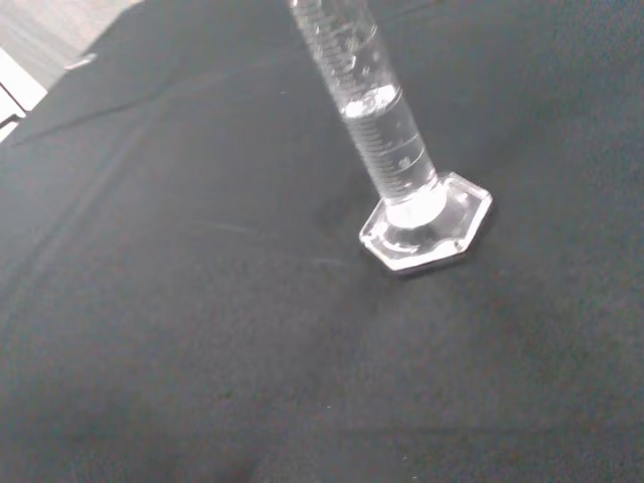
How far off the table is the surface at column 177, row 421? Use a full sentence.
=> The surface at column 177, row 421 is 0.0 inches above the table.
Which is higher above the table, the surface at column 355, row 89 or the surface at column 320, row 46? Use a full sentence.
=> Of the surface at column 355, row 89 and the surface at column 320, row 46, the surface at column 320, row 46 is higher.
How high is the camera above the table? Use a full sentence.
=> The camera is 7.4 inches above the table.
